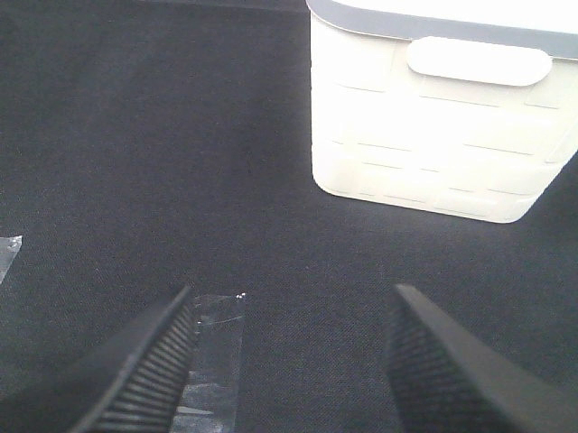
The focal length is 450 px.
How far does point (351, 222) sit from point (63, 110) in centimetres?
35.6

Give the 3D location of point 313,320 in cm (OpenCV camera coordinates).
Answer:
(2.0, 9.9, 37.4)

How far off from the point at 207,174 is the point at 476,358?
0.412 m

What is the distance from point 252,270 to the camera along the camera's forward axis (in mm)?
402

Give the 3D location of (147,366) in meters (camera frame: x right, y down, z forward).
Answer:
(-0.026, 0.031, 0.084)

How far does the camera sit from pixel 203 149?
49.6cm

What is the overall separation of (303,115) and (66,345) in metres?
0.342

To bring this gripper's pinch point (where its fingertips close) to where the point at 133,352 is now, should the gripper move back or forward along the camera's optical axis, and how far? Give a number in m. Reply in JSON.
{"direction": "back", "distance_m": 0.038}

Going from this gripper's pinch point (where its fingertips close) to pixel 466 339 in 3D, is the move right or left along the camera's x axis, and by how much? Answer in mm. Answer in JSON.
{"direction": "right", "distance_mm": 35}

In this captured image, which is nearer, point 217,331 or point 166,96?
point 217,331

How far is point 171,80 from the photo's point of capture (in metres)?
0.571

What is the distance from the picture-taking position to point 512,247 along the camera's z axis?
16.83 inches

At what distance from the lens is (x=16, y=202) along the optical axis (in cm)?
44.1

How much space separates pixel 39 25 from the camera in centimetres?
63.7

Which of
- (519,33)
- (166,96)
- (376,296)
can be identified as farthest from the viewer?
(166,96)

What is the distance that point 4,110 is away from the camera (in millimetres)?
523

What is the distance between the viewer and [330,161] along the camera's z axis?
1.394ft

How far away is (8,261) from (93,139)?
0.524 feet

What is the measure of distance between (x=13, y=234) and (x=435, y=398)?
0.432 m

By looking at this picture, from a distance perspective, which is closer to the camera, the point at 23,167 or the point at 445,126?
the point at 445,126

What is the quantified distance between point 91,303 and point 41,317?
0.039m

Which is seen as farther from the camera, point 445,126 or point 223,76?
point 223,76

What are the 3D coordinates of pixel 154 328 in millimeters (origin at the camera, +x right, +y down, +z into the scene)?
(-27, 26, 91)

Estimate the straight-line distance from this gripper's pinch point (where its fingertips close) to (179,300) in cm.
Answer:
3.1

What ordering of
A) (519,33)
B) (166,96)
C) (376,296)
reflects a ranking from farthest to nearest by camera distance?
1. (166,96)
2. (376,296)
3. (519,33)

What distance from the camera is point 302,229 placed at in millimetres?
432

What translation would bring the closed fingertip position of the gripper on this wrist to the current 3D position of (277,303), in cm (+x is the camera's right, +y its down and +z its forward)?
(-1.0, 5.6, 26.2)
